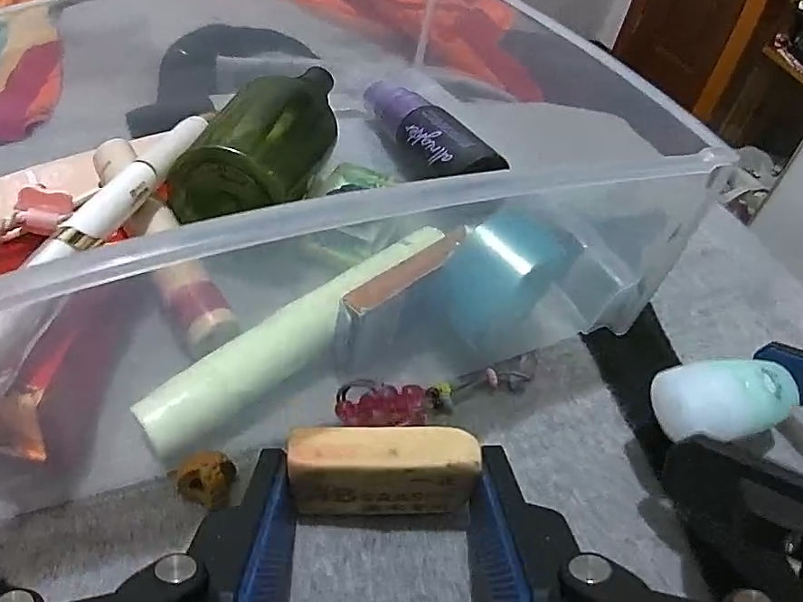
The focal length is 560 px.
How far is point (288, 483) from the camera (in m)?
0.11
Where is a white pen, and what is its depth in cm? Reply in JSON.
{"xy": [114, 202], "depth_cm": 13.1}
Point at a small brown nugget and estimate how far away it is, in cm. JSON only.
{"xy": [206, 475], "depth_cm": 11.5}
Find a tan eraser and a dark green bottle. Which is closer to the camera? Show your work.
Tan eraser: pixel (385, 470), depth ≈ 10.8 cm
Dark green bottle: pixel (254, 156), depth ≈ 14.6 cm
Depths: 10.8 < 14.6
Closer: tan eraser
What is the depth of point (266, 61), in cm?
20.3
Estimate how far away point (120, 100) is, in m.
0.19
